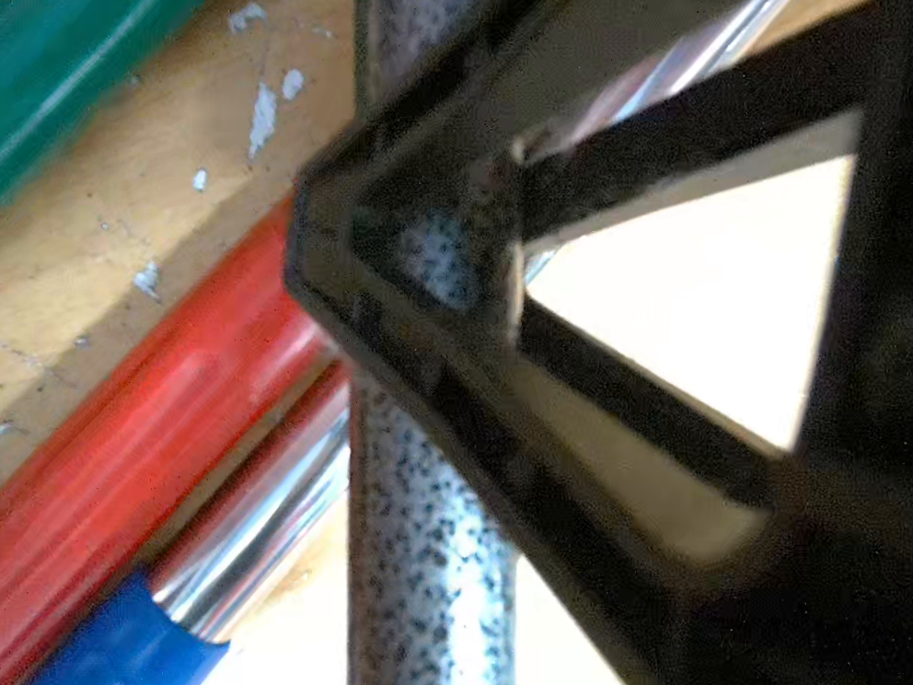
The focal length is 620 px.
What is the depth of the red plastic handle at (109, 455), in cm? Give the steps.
Physical size ≈ 2.5 cm
Edge pixels: (70, 418), (171, 513)
Size in pixels = sqrt((171 - 70)^2 + (513 - 418)^2) = 139 px
Distance = focal length * physical size / size in pixels = 620 * 2.5 / 139 = 11.2 cm
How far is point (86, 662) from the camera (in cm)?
11.9
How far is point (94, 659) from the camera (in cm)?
11.9
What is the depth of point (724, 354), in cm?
17.2
